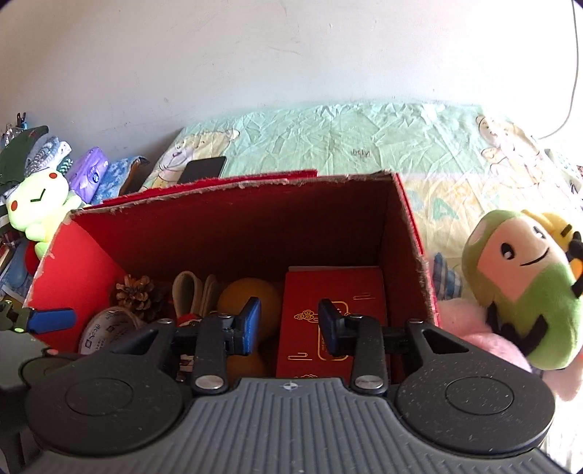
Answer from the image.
[request] Along the viewing direction, how far away is the red cardboard box at (233,233)?
[reply] 8.3 inches
[request] Depth check: is the black phone at (202,170) in front of the tape roll at (106,330) from the camera's point of view? Yes or no?
[reply] no
[request] Estimate the true distance between the pine cone at (135,292) and the black phone at (202,170).
[reply] 9.1 inches
[request] How far is the spot at pixel (135,141) from me, looking through this camera?
[reply] 23.8 inches
[request] Measure the straight-line distance from the yellow gourd at (249,288) to the red gift box at (364,291).
[reply] 3.5 inches
[request] If you measured from the camera, would the spot at pixel (482,137) or the spot at pixel (187,245) be closer?
[reply] the spot at pixel (187,245)
[request] Can you measure the green bedsheet at (346,139) to the tape roll at (106,330)?
[reply] 16.9 inches
[request] I need to know: is the green bedsheet at (346,139) over 30 inches from the camera? Yes or no?
[reply] no
